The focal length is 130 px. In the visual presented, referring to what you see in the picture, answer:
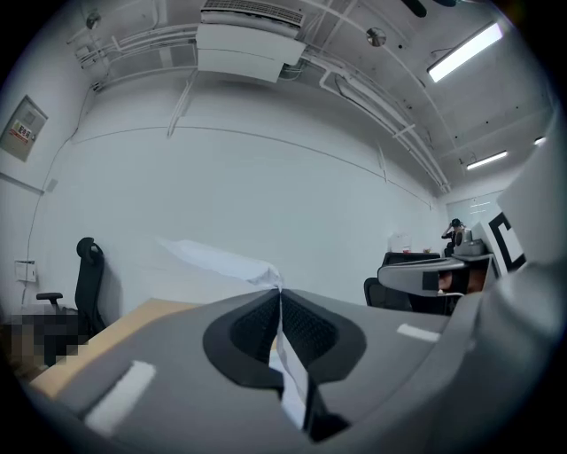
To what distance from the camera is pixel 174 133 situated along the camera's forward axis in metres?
0.82

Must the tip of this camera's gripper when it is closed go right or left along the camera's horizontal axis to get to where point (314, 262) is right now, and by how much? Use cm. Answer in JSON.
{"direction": "right", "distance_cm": 26.5}

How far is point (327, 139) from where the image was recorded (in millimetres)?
1383

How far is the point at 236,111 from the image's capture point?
104.7cm

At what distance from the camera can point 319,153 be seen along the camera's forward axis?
1.29 meters

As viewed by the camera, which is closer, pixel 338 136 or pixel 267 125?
pixel 267 125

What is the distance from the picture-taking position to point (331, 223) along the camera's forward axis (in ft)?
3.93

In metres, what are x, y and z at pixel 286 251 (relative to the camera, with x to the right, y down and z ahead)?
(0.040, 0.202, 1.010)

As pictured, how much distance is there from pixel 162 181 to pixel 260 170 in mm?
766

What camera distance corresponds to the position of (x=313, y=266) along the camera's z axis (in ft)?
3.50

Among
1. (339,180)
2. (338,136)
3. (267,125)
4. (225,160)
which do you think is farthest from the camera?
(338,136)

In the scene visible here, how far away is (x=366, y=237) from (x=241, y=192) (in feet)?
4.46

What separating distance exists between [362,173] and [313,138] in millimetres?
781

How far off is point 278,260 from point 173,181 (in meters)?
0.98

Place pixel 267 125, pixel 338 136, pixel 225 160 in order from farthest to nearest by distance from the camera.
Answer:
pixel 338 136 > pixel 267 125 > pixel 225 160

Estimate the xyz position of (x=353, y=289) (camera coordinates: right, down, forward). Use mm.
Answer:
(728, 656, 1185)

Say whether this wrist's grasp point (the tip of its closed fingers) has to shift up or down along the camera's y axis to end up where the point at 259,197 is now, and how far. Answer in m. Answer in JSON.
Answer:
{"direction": "up", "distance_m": 0.266}

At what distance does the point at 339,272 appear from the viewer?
3.782 feet

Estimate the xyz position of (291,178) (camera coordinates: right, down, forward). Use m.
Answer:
(0.084, -0.402, 1.119)

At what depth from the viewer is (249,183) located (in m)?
0.99

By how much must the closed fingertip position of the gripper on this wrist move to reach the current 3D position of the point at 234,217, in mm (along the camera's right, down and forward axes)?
(-341, -105, 806)

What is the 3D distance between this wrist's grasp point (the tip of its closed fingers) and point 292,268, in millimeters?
944

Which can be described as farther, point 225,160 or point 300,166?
point 300,166

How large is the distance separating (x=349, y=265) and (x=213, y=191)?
1.36m

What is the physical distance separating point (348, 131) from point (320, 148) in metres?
0.81

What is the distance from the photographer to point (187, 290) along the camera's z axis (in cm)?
73.8

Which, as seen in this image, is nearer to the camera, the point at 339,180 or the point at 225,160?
the point at 225,160
